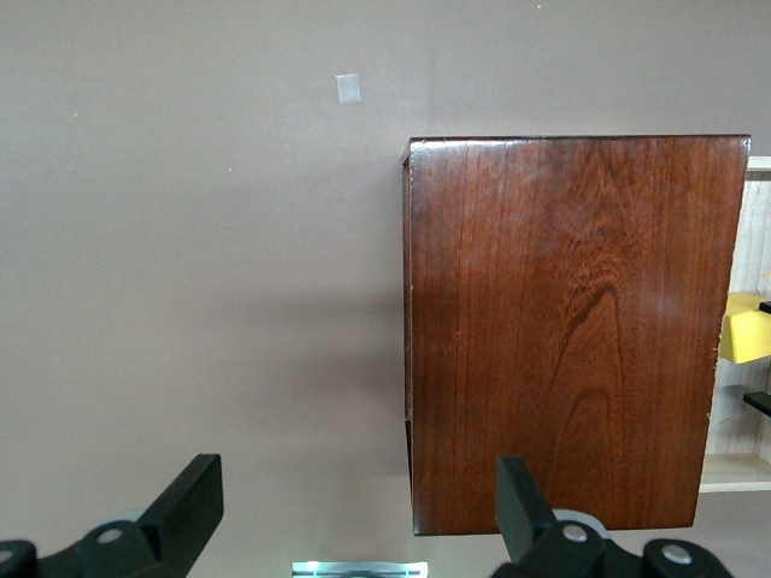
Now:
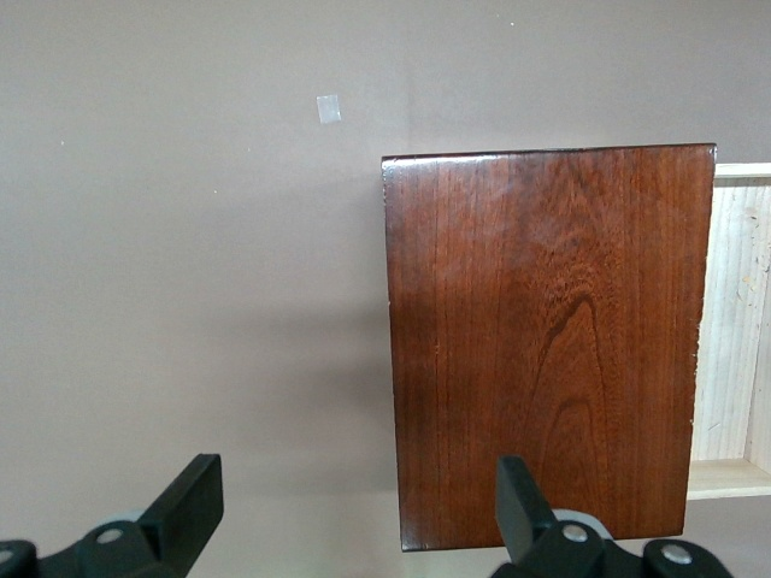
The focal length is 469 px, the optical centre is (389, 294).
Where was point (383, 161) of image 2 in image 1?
[411, 143]
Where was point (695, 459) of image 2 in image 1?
[707, 452]
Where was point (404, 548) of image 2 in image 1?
[416, 532]
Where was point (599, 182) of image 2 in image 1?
[629, 171]
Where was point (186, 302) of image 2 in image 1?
[197, 282]
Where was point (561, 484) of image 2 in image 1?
[576, 474]
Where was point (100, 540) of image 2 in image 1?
on the gripper
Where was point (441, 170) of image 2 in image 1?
[470, 153]
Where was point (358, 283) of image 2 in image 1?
[372, 267]
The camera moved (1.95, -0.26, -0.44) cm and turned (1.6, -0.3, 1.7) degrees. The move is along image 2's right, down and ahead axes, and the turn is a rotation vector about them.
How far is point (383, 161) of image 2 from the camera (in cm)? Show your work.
Same point in image 1: (411, 143)
Lens distortion: small
Without the rotation = (411, 143) rotated by (-1.6, 0.3, -1.7) degrees = (409, 157)
Disparity in x = 409 − 383 = 26 px
Pixels from centre = 409 − 389 = 20 px
Depth = (focal length × move right − pixels from centre × move ahead) ÷ disparity = (469 × 1.95 − 20 × (-0.44)) ÷ 26 = (914.55 − (-8.8)) ÷ 26 = 923.35 ÷ 26 = 35.5 cm
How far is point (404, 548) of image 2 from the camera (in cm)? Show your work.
Same point in image 1: (416, 532)
Lens distortion: small
Without the rotation = (416, 532) rotated by (-1.6, 0.3, -1.7) degrees = (426, 548)
Disparity in x = 426 − 404 = 22 px
Pixels from centre = 426 − 389 = 37 px
Depth = (focal length × move right − pixels from centre × move ahead) ÷ disparity = (469 × 1.95 − 37 × (-0.44)) ÷ 22 = (914.55 − (-16.28)) ÷ 22 = 930.83 ÷ 22 = 42.3 cm
